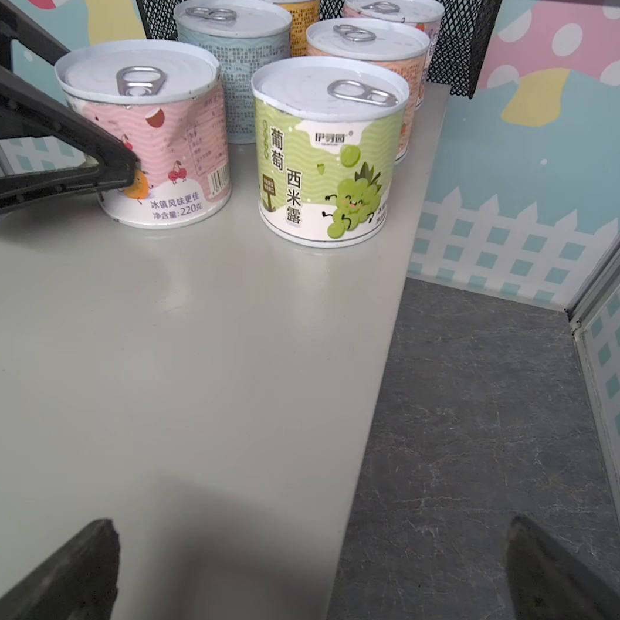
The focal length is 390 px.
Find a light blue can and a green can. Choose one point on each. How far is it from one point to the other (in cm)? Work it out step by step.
Light blue can: at (240, 27), depth ≈ 24.3 cm
Green can: at (330, 104), depth ≈ 17.7 cm
Offset across the image ≈ 9.4 cm
Depth offset = 24.3 - 17.7 = 6.6 cm
Distance = √(offset across the image² + depth offset²) = √(9.4² + 6.6²) = 11.5 cm
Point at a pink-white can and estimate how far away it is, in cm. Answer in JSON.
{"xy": [146, 86], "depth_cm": 17.9}
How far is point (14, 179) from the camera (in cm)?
17.1
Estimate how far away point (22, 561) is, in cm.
11.0
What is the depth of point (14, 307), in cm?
17.0
